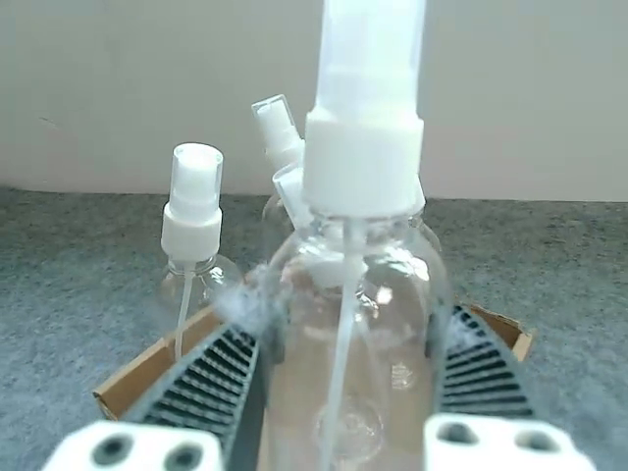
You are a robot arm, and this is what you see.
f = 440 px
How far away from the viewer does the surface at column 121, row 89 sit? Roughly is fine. Approximately 40 centimeters.
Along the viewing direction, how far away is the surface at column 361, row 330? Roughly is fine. About 9 centimeters.
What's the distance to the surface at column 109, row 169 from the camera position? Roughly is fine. Maybe 45 centimeters.
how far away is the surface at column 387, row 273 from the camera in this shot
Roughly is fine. The surface at column 387, row 273 sits about 9 centimeters away.
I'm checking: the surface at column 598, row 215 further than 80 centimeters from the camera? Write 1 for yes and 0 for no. 0
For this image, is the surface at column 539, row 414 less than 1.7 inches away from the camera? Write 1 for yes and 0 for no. 0
